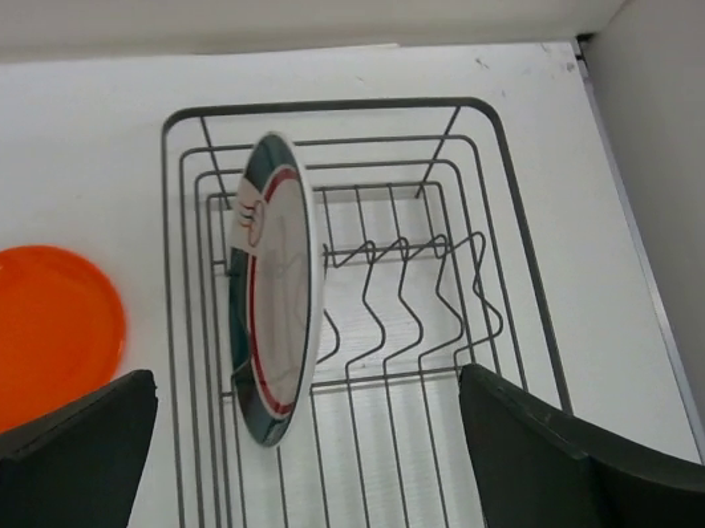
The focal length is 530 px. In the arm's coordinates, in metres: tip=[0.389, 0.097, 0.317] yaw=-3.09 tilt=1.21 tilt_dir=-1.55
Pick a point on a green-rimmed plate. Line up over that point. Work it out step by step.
Green-rimmed plate: at (276, 287)
Where the gripper would land: (293, 432)
Offset right in the picture ≈ -0.012 m
Offset up in the picture ≈ 0.100 m
Picture right, in the arm's axes = (cos(yaw), sin(yaw)) = (cos(-3.09), sin(-3.09)) = (-0.999, -0.052)
Picture up, in the arm's axes = (-sin(yaw), cos(yaw)) = (0.052, -0.999)
Move = offset right · picture right + offset up · picture up = -0.012 · (-0.999, -0.052) + 0.100 · (0.052, -0.999) = (0.017, -0.099) m
Target = tip + move = (0.389, 0.097) + (0.017, -0.099) = (0.406, -0.002) m
Length of the move = √(0.017² + (-0.099)²) = 0.100 m
Lined up to begin with (within 0.02 m)? 0.100 ≥ 0.02, so no
